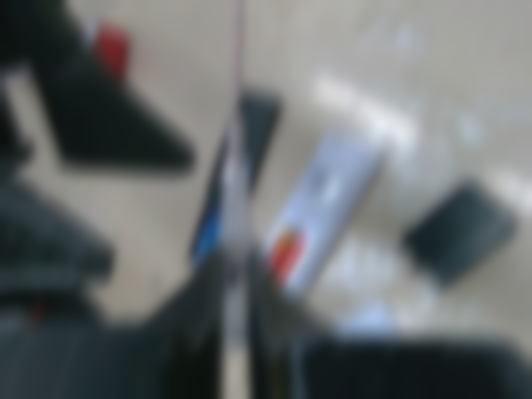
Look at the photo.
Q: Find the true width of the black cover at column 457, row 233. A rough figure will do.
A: 0.04 m
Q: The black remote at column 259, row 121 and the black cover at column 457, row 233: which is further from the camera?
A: The black remote
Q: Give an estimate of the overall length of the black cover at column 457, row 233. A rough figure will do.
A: 0.06 m
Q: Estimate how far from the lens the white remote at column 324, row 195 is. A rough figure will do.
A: 0.27 m
